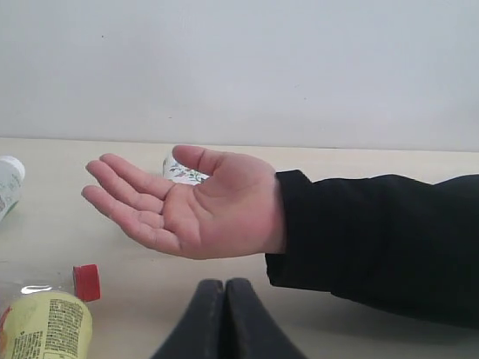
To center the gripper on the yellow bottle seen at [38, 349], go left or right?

left

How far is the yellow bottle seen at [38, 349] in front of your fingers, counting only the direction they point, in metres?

0.120 m

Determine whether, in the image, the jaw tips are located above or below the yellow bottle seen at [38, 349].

above

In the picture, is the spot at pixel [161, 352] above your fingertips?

no

